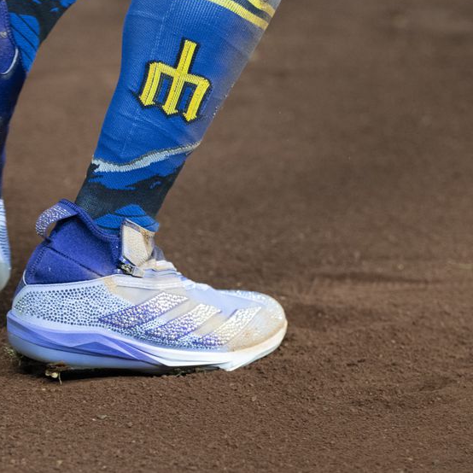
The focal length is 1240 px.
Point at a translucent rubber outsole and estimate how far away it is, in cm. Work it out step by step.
Location: (123, 351)
Edge pixels: (10, 343), (271, 351)
Size in pixels = √((271 − 10)² + (351 − 343)²) = 261 px
Real size ≈ 28.7 cm
Depth = focal length × real size / size in pixels = 1240 × 28.7 / 261 = 136.4 cm
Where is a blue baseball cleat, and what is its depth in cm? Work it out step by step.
Location: (131, 306)
Edge pixels: (23, 280), (282, 339)
Size in pixels = √((282 − 23)² + (339 − 280)²) = 266 px
Real size ≈ 29.3 cm
Depth = focal length × real size / size in pixels = 1240 × 29.3 / 266 = 136.6 cm
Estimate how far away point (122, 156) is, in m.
1.358
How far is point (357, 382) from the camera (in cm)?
138.7
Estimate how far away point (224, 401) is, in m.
1.323
